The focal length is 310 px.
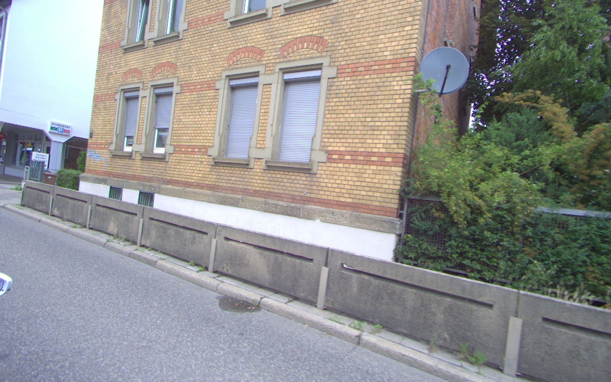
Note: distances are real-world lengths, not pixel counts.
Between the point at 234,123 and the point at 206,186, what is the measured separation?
1692 mm

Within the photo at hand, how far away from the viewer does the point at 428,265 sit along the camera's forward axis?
5149mm

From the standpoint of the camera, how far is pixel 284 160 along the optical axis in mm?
6979

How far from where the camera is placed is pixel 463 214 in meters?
4.84

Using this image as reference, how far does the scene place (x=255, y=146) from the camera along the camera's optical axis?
713cm

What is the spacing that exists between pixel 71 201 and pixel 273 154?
546cm

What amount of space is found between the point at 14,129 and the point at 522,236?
27.1 metres

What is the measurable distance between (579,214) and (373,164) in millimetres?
2984

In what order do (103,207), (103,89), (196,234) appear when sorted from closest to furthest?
(196,234) → (103,207) → (103,89)

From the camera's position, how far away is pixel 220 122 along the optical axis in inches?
307

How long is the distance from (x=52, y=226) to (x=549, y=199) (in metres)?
10.3

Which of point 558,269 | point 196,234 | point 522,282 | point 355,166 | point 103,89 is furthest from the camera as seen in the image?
point 103,89

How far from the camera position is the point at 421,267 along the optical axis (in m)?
5.37

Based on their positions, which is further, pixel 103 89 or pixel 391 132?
pixel 103 89

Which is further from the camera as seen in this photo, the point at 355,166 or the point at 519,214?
the point at 355,166

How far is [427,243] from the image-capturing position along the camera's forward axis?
521 cm

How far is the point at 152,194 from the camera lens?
9.20m

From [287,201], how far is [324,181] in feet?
3.10

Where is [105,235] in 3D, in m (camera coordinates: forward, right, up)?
(7.00, -4.50, -0.77)

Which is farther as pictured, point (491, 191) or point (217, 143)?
point (217, 143)

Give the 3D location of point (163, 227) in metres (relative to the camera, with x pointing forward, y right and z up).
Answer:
(5.98, -2.73, -0.50)

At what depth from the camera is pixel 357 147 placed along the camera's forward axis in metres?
5.87

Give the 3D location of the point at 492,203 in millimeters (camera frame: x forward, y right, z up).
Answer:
(4720, 2792, -55)
